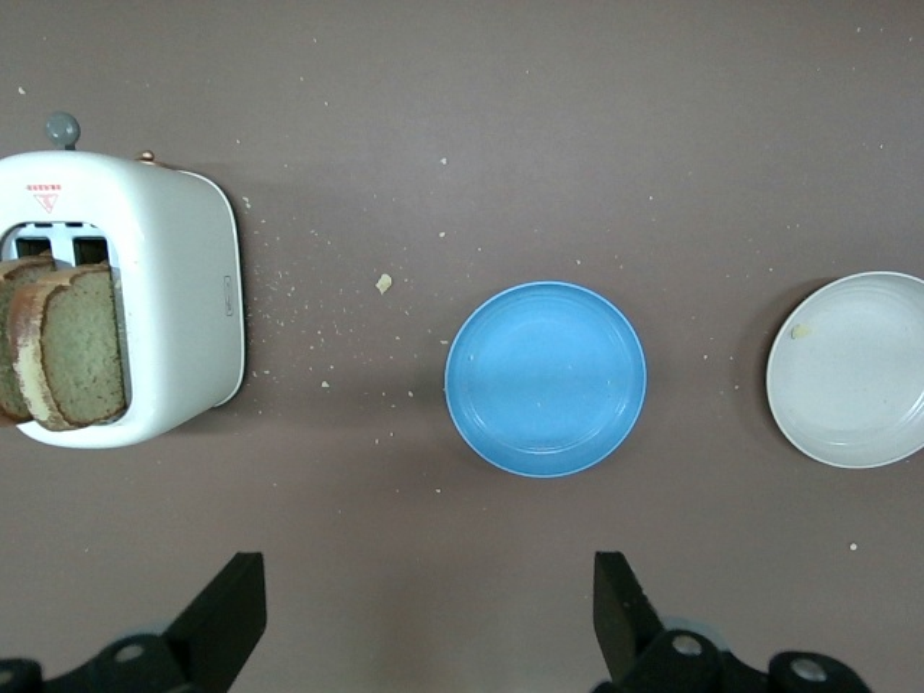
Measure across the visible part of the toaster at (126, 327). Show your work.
Physical size: about 21.3 cm
Edges: (110, 156), (137, 442)
Apparent size = sqrt((137 - 110)^2 + (442 - 156)^2) = 287 px
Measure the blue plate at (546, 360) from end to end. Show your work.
Physical size: about 20.0 cm
Edges: (445, 379), (646, 379)
Apparent size = 646 - 445 = 201 px
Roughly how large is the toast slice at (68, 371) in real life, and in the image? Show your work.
Physical size: about 10.4 cm
Edges: (56, 271), (75, 428)
Apparent size = sqrt((75 - 56)^2 + (428 - 271)^2) = 158 px
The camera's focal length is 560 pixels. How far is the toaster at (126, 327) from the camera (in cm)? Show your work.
Depth = focal length * physical size / apparent size = 560 * 21.3 / 287 = 41.6 cm
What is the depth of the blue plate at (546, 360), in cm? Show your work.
Depth = focal length * physical size / apparent size = 560 * 20.0 / 201 = 55.7 cm
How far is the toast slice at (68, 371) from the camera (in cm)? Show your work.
Depth = focal length * physical size / apparent size = 560 * 10.4 / 158 = 36.9 cm
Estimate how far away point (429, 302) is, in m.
0.56
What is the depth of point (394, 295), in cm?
56.4
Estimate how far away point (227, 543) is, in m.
0.61
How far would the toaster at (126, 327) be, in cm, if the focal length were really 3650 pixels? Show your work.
Depth = focal length * physical size / apparent size = 3650 * 21.3 / 287 = 270.9 cm
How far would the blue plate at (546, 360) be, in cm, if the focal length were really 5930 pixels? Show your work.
Depth = focal length * physical size / apparent size = 5930 * 20.0 / 201 = 590.0 cm
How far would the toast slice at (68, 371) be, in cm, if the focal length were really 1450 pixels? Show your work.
Depth = focal length * physical size / apparent size = 1450 * 10.4 / 158 = 95.4 cm
